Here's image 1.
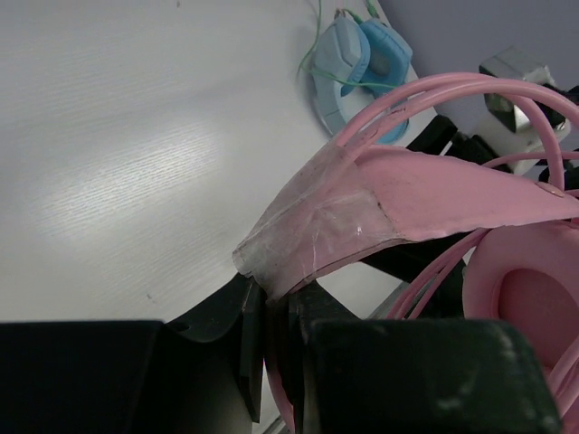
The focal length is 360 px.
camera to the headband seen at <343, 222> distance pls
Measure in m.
0.107 m
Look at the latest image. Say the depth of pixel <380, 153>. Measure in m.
0.122 m
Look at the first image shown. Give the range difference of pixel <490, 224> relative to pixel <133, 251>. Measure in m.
-0.258 m
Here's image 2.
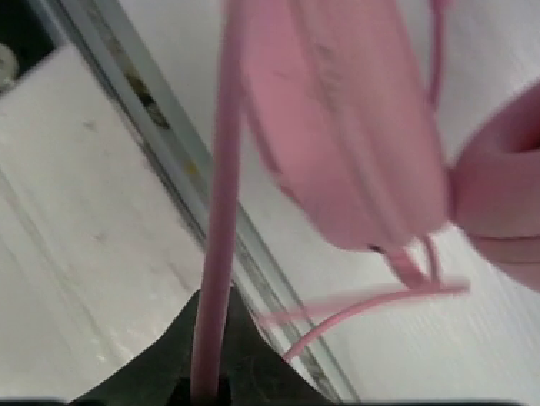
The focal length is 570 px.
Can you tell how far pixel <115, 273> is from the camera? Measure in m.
0.352 m
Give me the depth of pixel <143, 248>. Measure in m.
0.347 m
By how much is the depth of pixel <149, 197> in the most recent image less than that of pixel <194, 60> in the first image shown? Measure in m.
0.118 m
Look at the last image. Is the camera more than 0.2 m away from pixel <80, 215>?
Yes
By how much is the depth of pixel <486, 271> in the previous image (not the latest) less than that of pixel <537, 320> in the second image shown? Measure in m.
0.130 m
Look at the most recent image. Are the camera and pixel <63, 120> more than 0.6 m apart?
No
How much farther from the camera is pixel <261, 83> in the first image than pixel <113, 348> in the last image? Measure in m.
0.152 m
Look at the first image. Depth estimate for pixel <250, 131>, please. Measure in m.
0.481 m
